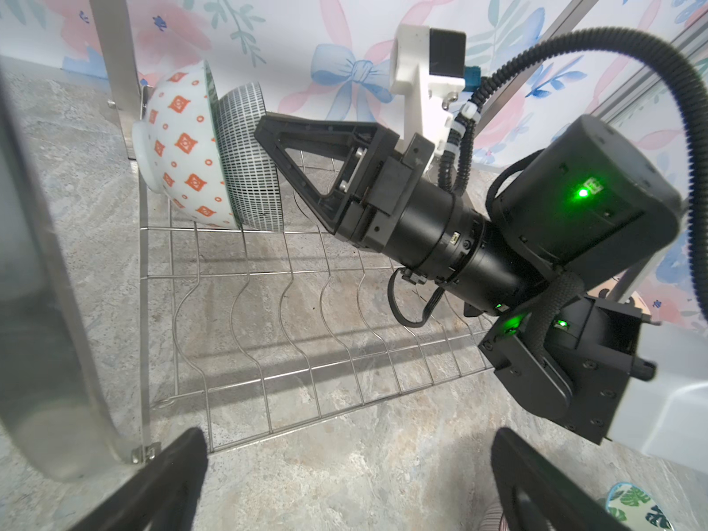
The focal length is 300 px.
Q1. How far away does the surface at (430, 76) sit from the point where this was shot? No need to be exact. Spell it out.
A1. one hundred ninety-three millimetres

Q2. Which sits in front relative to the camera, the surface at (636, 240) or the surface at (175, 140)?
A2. the surface at (636, 240)

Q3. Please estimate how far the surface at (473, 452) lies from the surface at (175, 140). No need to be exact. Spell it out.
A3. three hundred seventy-three millimetres

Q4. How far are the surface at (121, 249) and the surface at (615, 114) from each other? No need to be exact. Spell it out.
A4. eight hundred fifteen millimetres

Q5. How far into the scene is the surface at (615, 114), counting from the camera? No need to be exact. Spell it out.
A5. five hundred seventy-eight millimetres

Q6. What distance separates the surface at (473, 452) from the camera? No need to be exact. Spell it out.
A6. three hundred eleven millimetres

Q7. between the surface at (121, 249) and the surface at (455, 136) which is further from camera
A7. the surface at (121, 249)

